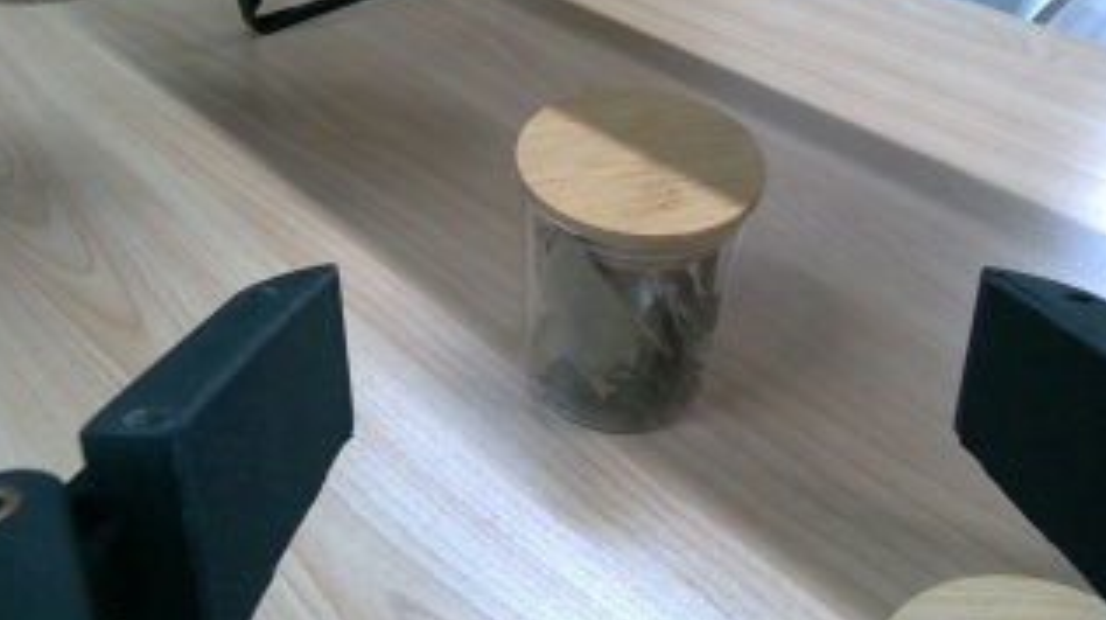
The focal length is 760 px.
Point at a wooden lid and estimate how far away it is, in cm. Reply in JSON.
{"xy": [635, 162], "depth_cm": 20.2}
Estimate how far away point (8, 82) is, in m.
0.37
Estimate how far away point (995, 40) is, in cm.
45.3
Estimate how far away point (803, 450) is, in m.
0.24
